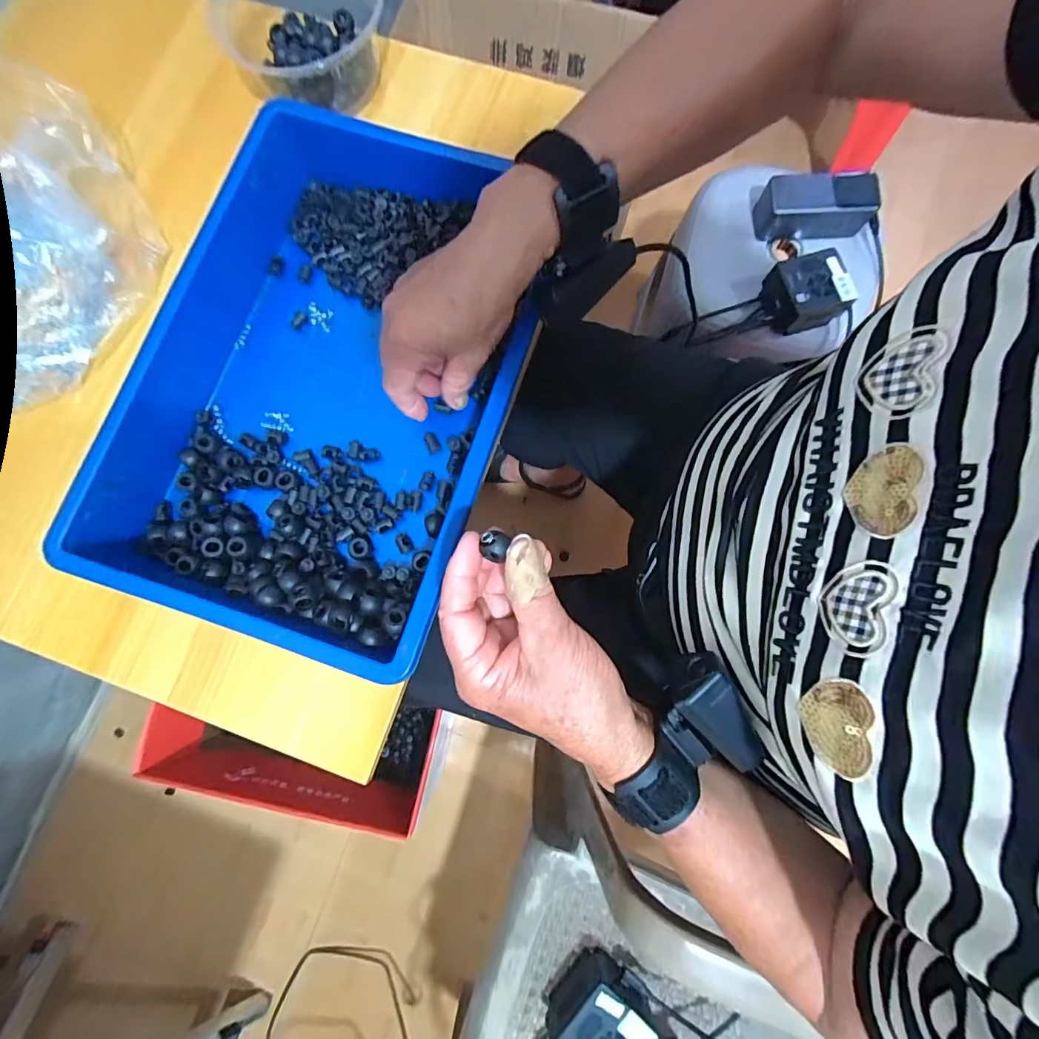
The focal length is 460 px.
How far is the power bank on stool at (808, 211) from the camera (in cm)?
59.5
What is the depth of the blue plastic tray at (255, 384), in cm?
34.2
